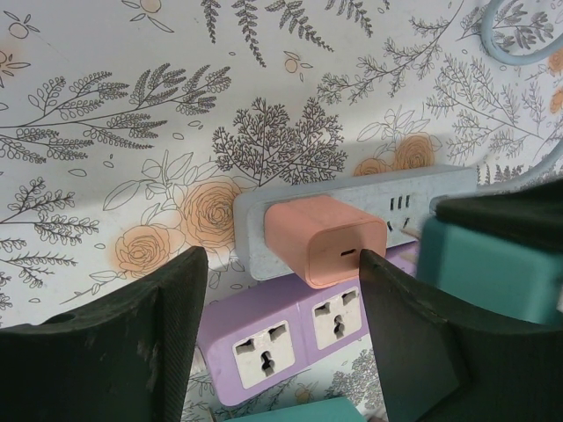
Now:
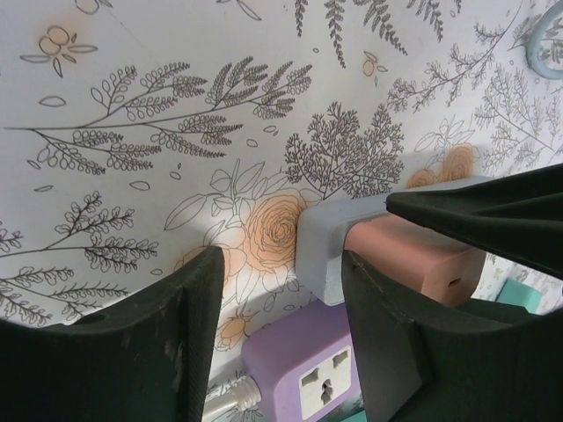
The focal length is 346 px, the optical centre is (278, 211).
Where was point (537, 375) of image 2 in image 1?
on the gripper
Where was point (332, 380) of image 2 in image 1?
[272, 353]
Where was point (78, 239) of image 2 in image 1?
[28, 215]
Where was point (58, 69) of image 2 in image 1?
[0, 81]
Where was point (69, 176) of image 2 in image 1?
[16, 164]
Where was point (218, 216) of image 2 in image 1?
[153, 199]
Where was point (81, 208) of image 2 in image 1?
[28, 190]
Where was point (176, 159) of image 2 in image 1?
[107, 151]
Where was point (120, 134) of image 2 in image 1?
[56, 130]
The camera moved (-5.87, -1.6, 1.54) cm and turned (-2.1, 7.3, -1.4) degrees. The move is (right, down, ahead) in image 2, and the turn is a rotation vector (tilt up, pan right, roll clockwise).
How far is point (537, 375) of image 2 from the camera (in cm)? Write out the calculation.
Same point in image 1: it moves with the camera, so can't triangulate
Estimated depth ≈ 3.8 cm
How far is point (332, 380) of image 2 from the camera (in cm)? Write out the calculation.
Same point in image 1: (272, 353)
Lens distortion: small
With the camera's turn undone = (272, 353) rotated by (2.1, -7.3, 1.4) degrees = (225, 339)
Parallax in x = 225 - 332 = -107 px
Pixels from centre = 225 - 278 = -53 px
Depth = (focal length · move right - pixels from centre · move ahead) / parallax = (346 · (-5.87) - (-53) · 1.54) / (-107) = (-2031.02 - (-81.62)) / (-107) = -1949.4 / (-107) = 18.2 cm
